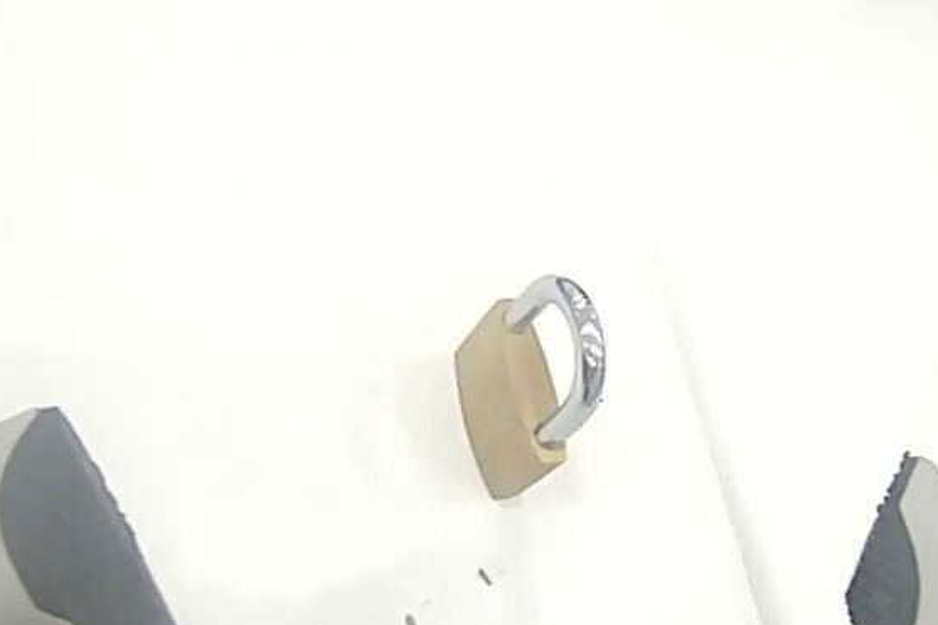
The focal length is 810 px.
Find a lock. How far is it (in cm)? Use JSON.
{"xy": [506, 391], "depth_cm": 19.9}
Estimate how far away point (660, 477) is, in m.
0.238
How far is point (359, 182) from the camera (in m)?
0.232
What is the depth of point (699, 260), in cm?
27.7
